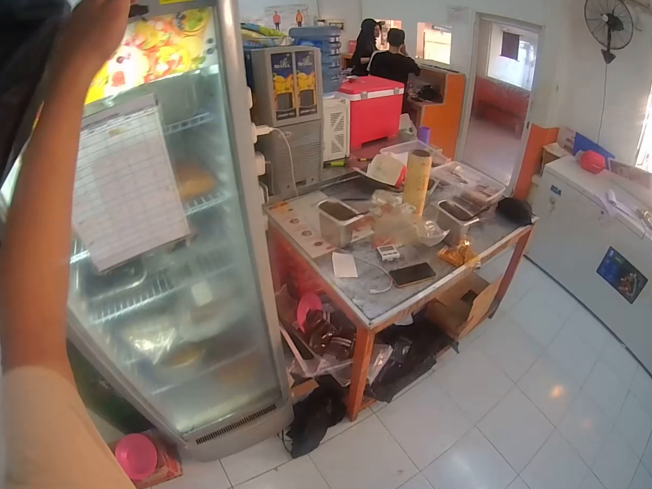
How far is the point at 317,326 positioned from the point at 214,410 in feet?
2.387

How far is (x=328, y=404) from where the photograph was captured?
145.9 centimetres

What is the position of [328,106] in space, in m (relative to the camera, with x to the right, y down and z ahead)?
(0.023, -0.725, 1.608)

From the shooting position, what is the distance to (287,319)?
1637 mm

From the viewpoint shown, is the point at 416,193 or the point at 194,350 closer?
the point at 194,350

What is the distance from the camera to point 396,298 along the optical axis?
3.383 ft

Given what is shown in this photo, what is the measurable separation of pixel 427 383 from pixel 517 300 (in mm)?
936

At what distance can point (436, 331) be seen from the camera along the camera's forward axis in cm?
168.2

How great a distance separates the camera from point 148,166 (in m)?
0.502

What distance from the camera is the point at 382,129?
1996 millimetres

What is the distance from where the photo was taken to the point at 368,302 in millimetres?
1009

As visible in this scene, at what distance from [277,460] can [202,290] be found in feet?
3.262

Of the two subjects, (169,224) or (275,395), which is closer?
(169,224)

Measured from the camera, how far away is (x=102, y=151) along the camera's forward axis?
0.437 metres

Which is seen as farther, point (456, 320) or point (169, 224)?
point (456, 320)

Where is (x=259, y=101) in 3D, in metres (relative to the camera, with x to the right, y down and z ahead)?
(-0.255, -0.581, 1.204)

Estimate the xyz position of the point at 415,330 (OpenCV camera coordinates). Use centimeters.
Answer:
(48.7, 45.3, 165.9)

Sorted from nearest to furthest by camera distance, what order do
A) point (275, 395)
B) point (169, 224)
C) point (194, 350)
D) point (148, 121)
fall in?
point (148, 121), point (169, 224), point (194, 350), point (275, 395)

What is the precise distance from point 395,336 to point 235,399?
35.49 inches

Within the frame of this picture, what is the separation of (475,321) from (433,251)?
2.460 feet

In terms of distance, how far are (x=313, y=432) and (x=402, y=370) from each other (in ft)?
1.764

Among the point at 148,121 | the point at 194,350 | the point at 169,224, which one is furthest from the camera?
the point at 194,350

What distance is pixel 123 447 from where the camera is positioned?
3.283ft
